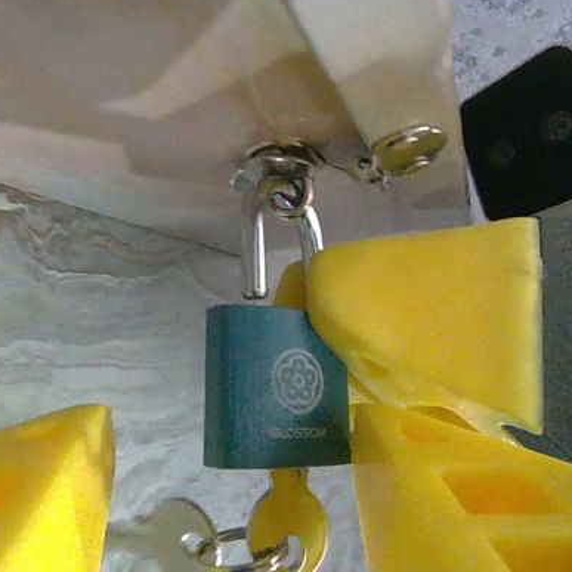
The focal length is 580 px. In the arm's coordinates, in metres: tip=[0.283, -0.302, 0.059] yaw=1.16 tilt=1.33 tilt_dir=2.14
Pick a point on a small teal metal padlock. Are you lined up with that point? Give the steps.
Small teal metal padlock: at (277, 383)
Going straight down, the gripper lands at: (232, 436)
Offset right in the image ~ -0.003 m
Offset up in the image ~ 0.007 m
Image right, in the arm's axes = (cos(yaw), sin(yaw)) = (cos(1.16), sin(1.16)) = (0.399, 0.917)
Image up, in the arm's axes = (-sin(yaw), cos(yaw)) = (-0.917, 0.399)
Move = offset right * image right + offset up * image up = -0.003 * (0.399, 0.917) + 0.007 * (-0.917, 0.399) = (-0.008, 0.000) m
Goal = tip + move = (0.283, -0.302) + (-0.008, 0.000) = (0.275, -0.302) m
Distance to move = sqrt((-0.008)**2 + 0.000**2) = 0.008 m
Lined up (within 0.02 m)? 0.008 < 0.02, so yes
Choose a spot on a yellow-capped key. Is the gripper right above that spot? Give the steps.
Yellow-capped key: at (280, 522)
Going straight down, the gripper lands at: (232, 436)
Offset right in the image ~ 0.011 m
Offset up in the image ~ -0.013 m
Image right, in the arm's axes = (cos(yaw), sin(yaw)) = (cos(1.16), sin(1.16)) = (0.399, 0.917)
Image up, in the arm's axes = (-sin(yaw), cos(yaw)) = (-0.917, 0.399)
Move = offset right * image right + offset up * image up = 0.011 * (0.399, 0.917) + (-0.013) * (-0.917, 0.399) = (0.016, 0.005) m
Goal = tip + move = (0.283, -0.302) + (0.016, 0.005) = (0.299, -0.297) m
Distance to move = sqrt(0.016**2 + 0.005**2) = 0.017 m
Lined up (within 0.02 m)? 0.017 < 0.02, so yes
